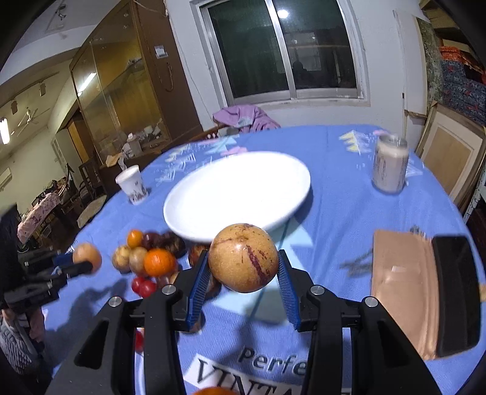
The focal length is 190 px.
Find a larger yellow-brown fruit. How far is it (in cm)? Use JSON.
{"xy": [243, 257], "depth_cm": 9.8}
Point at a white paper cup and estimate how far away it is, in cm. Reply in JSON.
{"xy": [133, 187], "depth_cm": 41.0}
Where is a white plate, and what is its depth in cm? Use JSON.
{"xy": [237, 194], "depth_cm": 34.3}
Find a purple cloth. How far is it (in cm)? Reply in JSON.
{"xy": [246, 118], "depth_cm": 107.8}
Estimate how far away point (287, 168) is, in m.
0.345
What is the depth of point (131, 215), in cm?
39.9
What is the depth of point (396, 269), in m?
0.152
